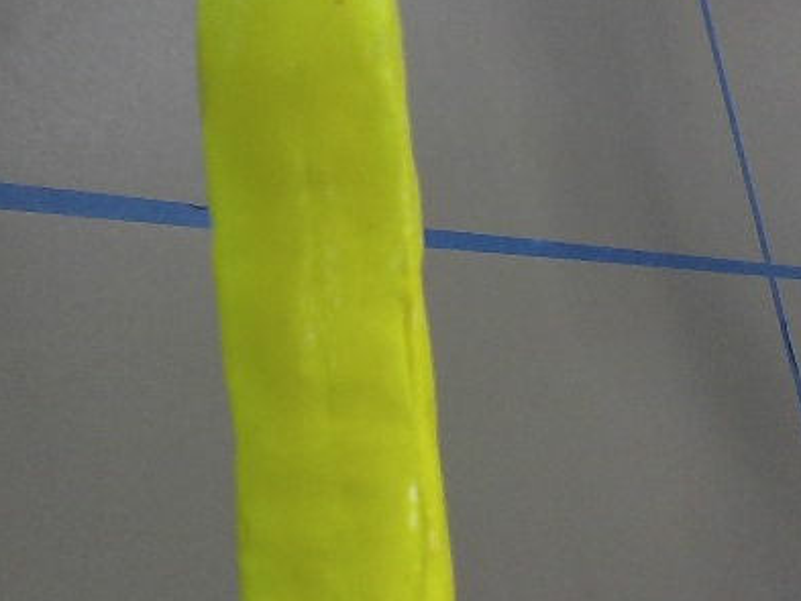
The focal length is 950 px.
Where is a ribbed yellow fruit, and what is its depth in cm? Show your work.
Pixel: (343, 547)
Edges: (222, 322), (423, 309)
Size in pixels = sqrt((423 - 222)^2 + (322 - 309)^2) = 201 px
Actual size ≈ 3.2 cm
Distance from the camera = focal length * actual size / size in pixels = 950 * 3.2 / 201 = 15.1 cm
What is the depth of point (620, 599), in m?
0.498
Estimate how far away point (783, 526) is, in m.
0.619
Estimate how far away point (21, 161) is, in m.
0.348
